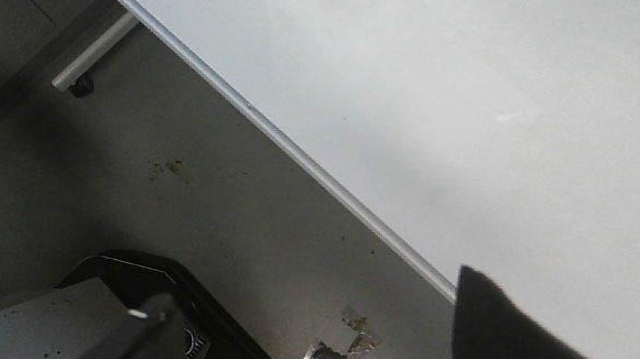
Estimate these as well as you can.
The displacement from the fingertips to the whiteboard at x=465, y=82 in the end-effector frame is 4 inches right, 0 inches up and 10 inches forward.
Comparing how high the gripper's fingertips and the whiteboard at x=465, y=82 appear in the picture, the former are lower.
